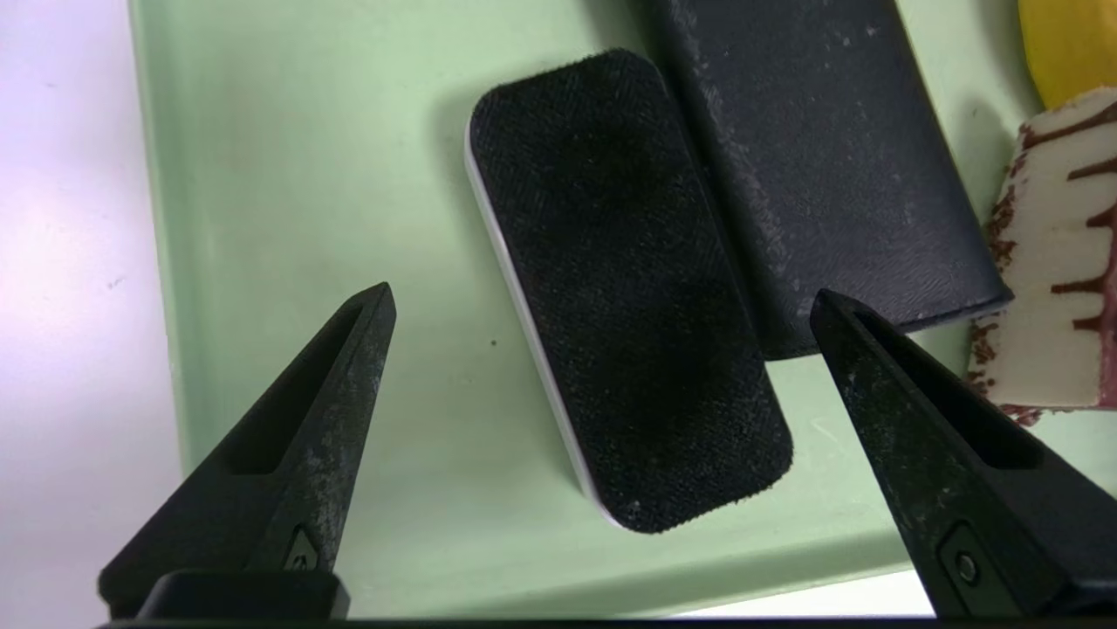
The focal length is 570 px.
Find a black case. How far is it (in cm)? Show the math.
Pixel: (792, 71)
Edge pixels: (715, 193), (933, 111)
Span in pixels = sqrt((933 - 715)^2 + (193 - 111)^2) = 233 px
Real span: about 6.4 cm
Distance from the camera = focal length * real span / span in pixels = 570 * 6.4 / 233 = 15.7 cm
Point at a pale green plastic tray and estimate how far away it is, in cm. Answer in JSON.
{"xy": [311, 94], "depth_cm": 17.1}
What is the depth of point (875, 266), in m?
0.15
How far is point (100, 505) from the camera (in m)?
0.16
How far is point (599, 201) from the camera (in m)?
0.14
